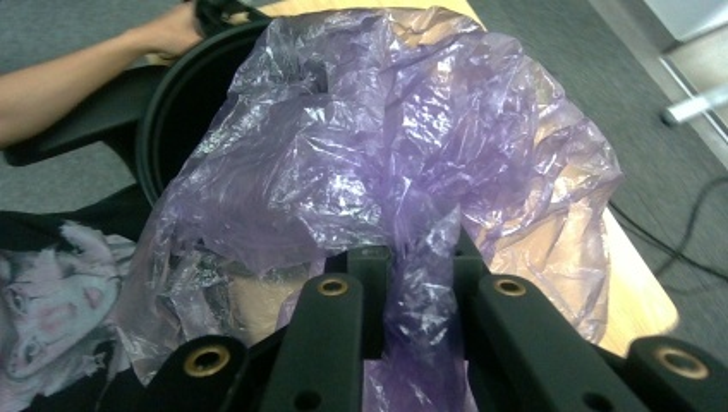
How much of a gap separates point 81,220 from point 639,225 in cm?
160.2

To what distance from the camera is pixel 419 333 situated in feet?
0.25

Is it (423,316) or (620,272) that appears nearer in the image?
(423,316)

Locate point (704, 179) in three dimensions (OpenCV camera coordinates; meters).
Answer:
(1.300, -0.105, 1.405)

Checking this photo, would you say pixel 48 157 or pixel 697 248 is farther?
pixel 697 248

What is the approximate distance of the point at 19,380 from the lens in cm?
40.4

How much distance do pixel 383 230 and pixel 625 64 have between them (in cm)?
190.2

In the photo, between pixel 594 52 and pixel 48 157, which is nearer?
pixel 48 157

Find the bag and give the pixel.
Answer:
(387,172)

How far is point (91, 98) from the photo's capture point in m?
0.58

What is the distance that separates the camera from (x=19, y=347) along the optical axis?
1.355 ft

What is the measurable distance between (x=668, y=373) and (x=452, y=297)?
0.04 metres

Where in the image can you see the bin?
[162, 129]

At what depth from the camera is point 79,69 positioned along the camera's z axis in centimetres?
55.1

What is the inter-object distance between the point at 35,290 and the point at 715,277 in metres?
1.83

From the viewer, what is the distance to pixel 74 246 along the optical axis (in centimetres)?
48.5

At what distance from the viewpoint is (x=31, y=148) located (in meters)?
0.55

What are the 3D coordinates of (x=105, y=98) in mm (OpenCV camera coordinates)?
(-406, -171, 584)

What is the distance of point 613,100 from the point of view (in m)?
1.47
